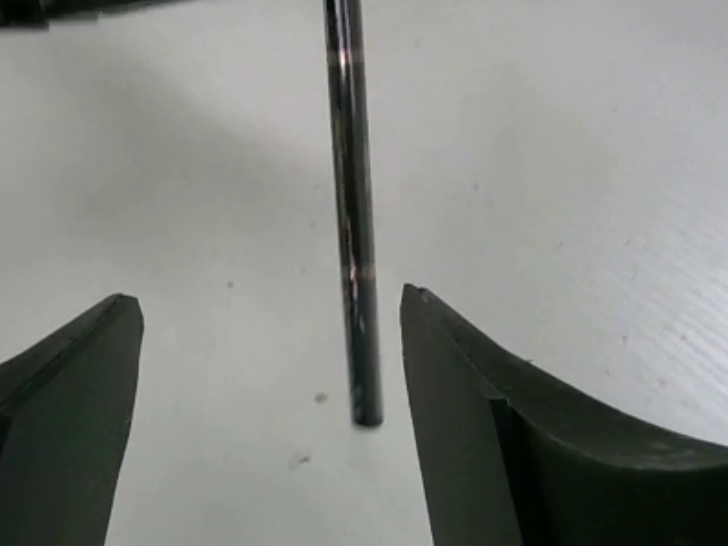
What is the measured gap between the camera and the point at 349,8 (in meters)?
0.176

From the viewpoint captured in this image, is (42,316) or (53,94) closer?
(42,316)

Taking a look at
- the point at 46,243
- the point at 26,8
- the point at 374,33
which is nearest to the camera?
the point at 26,8

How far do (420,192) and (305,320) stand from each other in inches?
3.05

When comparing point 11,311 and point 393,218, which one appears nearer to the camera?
point 393,218

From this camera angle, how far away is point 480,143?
1.068 feet

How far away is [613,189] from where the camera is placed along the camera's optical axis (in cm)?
30.6

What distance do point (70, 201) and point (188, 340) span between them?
11.1cm

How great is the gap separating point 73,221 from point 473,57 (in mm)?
224

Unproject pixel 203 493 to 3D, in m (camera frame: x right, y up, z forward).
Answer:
(-0.072, -0.098, 0.324)

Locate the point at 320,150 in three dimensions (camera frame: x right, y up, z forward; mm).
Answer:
(-21, 59, 346)

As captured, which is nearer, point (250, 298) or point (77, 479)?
point (77, 479)

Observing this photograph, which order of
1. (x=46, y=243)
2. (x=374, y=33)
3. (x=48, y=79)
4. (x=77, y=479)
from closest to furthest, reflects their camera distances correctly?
(x=77, y=479) < (x=374, y=33) < (x=46, y=243) < (x=48, y=79)

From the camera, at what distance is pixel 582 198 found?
1.011ft

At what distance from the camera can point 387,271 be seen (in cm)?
32.4

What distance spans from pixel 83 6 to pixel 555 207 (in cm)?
22.4

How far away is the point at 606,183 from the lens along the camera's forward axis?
1.008 ft

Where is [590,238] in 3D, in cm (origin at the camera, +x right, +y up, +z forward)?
(9.2, 1.5, 30.4)

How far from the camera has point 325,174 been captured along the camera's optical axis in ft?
1.123

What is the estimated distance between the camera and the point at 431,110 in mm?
335

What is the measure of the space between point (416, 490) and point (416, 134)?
6.10 inches

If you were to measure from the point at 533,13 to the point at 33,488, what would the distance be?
0.309 m

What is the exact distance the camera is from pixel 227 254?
1.138 feet
